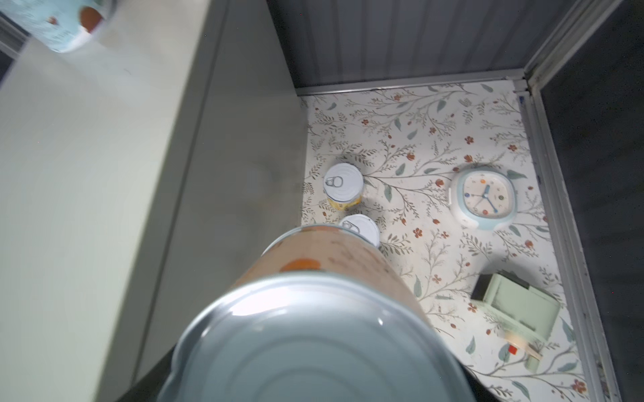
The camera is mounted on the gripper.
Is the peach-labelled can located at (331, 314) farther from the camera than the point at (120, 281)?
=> no
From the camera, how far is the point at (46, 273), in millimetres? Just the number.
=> 131
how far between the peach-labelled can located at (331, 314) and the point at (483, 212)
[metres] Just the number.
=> 0.440
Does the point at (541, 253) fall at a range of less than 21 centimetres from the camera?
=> no
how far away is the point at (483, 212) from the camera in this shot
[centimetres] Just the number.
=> 38.7
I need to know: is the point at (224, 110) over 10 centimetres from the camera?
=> yes
